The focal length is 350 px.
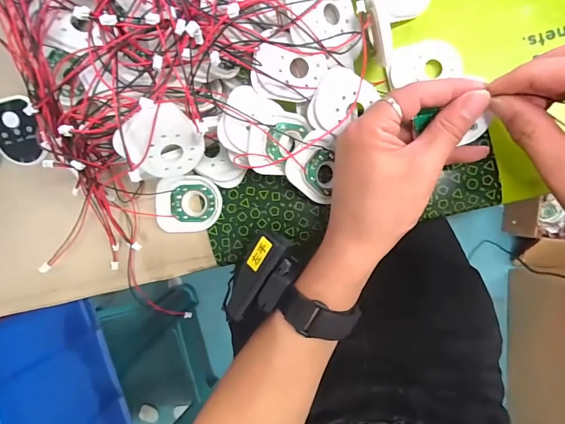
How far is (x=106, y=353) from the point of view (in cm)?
63.9

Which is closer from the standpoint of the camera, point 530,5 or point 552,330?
point 530,5

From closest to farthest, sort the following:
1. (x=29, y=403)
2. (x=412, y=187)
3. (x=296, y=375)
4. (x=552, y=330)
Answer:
(x=412, y=187) → (x=296, y=375) → (x=29, y=403) → (x=552, y=330)

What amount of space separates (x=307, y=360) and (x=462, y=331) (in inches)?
10.41

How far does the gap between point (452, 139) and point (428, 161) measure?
0.076 ft

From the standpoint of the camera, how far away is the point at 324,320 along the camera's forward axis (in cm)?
24.6

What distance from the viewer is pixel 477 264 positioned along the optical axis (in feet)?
3.511

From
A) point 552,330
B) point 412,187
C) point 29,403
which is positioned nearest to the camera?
point 412,187

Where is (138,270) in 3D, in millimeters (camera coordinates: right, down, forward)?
(-129, 53, 318)

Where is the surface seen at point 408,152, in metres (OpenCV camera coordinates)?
(0.080, -0.038, 0.225)

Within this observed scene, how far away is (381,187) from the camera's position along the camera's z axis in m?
0.218

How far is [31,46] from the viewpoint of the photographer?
0.221 meters

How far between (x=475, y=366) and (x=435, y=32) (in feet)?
1.223

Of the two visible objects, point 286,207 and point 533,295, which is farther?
point 533,295

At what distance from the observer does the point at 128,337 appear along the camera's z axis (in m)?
0.725

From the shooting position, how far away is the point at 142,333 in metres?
0.813

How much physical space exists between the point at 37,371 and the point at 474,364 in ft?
1.896

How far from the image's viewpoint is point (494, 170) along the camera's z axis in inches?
11.34

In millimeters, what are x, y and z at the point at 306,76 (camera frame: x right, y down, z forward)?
(18, -103, 270)

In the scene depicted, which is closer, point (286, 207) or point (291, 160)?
point (291, 160)

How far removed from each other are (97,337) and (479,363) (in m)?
0.603

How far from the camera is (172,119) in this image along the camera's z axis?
0.736 feet

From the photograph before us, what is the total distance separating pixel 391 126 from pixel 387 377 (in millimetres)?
307
